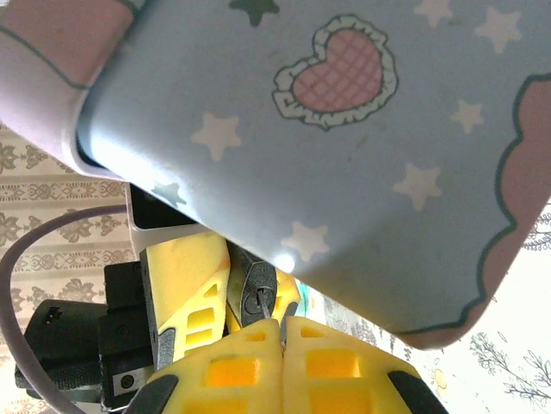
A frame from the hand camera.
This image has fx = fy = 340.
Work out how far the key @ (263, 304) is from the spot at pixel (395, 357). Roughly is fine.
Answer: The direct distance between the key @ (263, 304) and the spot at pixel (395, 357) works out to 2in.
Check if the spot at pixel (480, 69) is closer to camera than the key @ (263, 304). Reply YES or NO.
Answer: YES.
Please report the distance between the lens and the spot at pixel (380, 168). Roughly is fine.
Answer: From where the picture was taken, the spot at pixel (380, 168) is about 2in away.
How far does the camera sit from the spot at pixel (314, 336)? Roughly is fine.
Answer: From the lens, the spot at pixel (314, 336) is about 3in away.
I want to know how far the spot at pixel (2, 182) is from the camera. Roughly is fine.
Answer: In camera coordinates, the spot at pixel (2, 182) has a depth of 26in.
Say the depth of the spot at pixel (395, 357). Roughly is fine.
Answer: The spot at pixel (395, 357) lies at roughly 3in from the camera.
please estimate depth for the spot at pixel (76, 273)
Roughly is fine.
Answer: In this image, the depth of the spot at pixel (76, 273) is roughly 27in.
